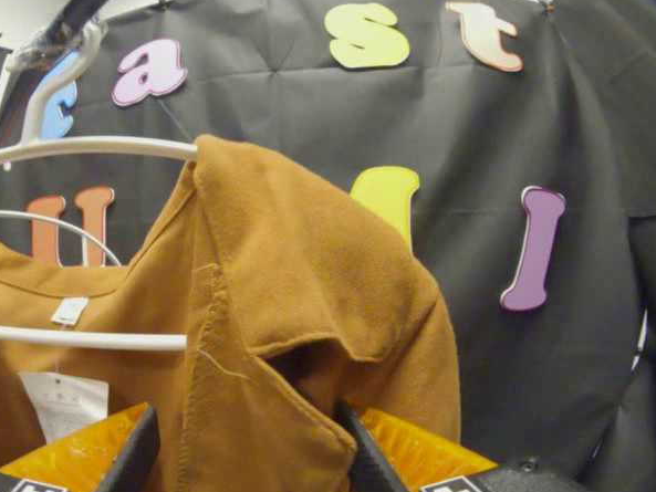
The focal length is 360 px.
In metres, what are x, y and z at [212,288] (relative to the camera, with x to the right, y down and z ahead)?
(-0.038, 0.016, 0.112)

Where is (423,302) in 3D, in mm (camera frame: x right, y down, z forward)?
(40, 25, 140)

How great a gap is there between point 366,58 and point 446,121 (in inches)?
9.72

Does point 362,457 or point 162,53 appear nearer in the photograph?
point 362,457

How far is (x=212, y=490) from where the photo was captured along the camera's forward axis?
10.1 centimetres

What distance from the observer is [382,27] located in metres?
0.729

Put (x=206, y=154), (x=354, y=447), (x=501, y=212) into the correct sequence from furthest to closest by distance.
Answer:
(x=501, y=212)
(x=206, y=154)
(x=354, y=447)

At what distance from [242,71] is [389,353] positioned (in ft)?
2.706

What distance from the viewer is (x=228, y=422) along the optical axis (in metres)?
0.104

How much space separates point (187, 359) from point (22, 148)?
12.9 cm

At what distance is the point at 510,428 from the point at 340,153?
84.4 cm

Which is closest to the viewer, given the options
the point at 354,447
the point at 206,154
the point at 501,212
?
the point at 354,447

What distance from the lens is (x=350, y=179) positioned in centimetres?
72.2

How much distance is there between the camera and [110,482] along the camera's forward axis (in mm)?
64

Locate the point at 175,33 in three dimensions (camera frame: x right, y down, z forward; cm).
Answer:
(-35.9, -66.4, 73.1)

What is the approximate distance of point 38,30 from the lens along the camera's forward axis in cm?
10.1

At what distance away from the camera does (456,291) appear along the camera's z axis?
70.2 cm

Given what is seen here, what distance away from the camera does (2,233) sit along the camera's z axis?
2.030ft

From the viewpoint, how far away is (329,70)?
0.734m

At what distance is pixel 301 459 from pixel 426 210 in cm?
66.7

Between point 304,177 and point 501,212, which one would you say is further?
point 501,212

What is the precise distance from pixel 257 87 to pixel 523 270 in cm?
74.0

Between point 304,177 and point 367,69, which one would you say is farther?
point 367,69
